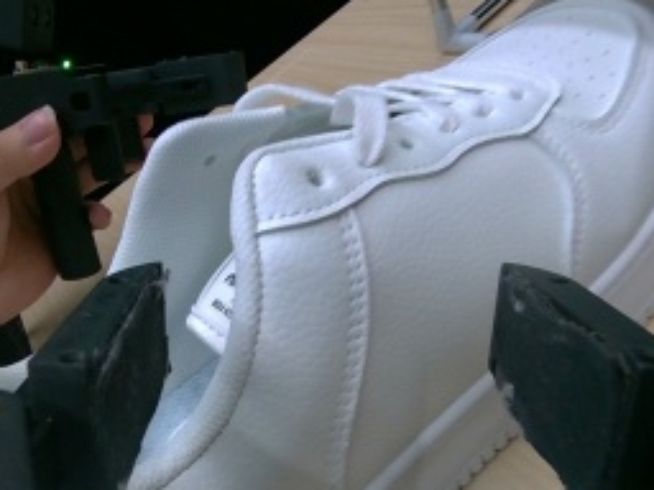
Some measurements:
Question: Looking at this photo, is pixel (445, 174) farther from the camera than pixel (338, 333)? (Y/N)
Answer: Y

Question: distance from pixel (338, 333) to pixel (484, 384)? Tell me briefly.
Answer: 5.2 cm

Question: I'd like the distance from the camera to pixel (11, 88). Answer in a sentence.
Answer: It's 23.1 cm away.

Question: What's the camera's distance to pixel (438, 202)? Answer in a sentence.
Answer: I'd estimate 12.9 cm.

Question: Tell me how far into the scene pixel (466, 381) sits, measured from the camera. Answer in a sentence.
Answer: It's roughly 13.9 cm from the lens.

Question: How far is pixel (52, 381) from where the picture was taken? Tell me briefly.
Answer: 6.6 cm, roughly.

